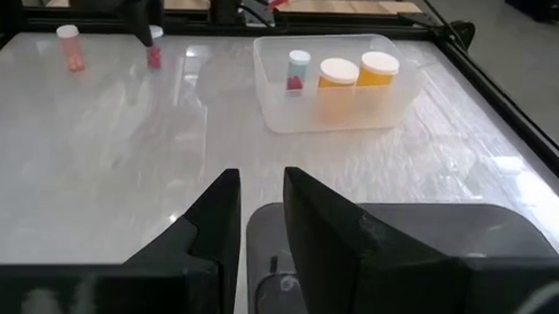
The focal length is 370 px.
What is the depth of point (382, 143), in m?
0.416
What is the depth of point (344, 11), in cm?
68.6
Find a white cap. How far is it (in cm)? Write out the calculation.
Pixel: (381, 64)
Opposite edges: (362, 61), (398, 65)
Apparent size = √((398 − 362)² + (65 − 61)²) = 36 px
Actual size ≈ 4.2 cm
Depth = focal length × actual size / apparent size = 370 × 4.2 / 36 = 43.2 cm
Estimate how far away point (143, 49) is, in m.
0.573
